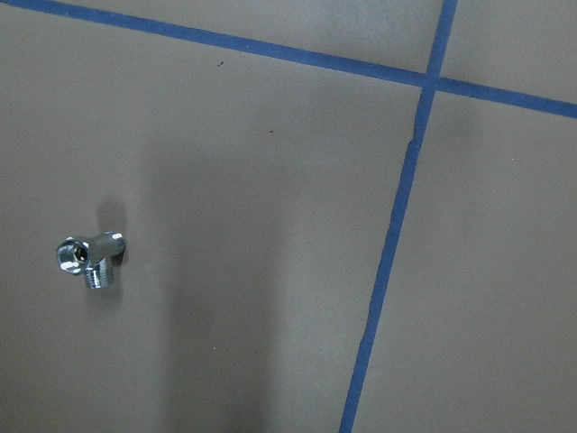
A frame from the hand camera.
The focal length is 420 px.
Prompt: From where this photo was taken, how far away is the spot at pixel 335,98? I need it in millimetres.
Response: 319 mm

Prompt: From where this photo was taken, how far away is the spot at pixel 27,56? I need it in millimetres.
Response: 335 mm

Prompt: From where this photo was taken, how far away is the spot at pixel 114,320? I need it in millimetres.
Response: 347 mm

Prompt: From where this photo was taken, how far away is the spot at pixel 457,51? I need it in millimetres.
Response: 310 mm

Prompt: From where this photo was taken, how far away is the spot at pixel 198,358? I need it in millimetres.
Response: 344 mm

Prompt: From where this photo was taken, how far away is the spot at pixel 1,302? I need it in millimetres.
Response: 354 mm

